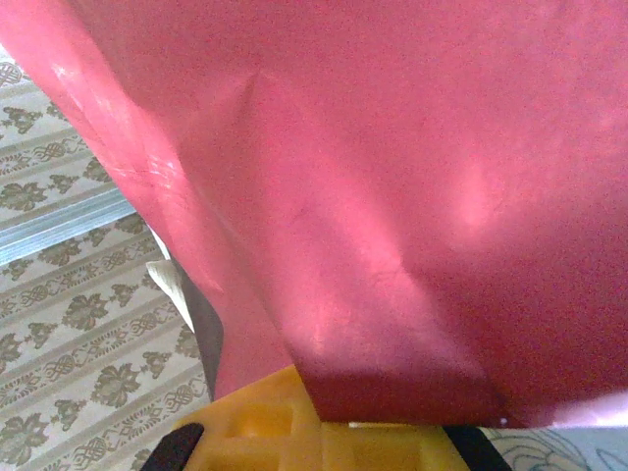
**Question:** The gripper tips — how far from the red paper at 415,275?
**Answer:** Approximately 47 millimetres.

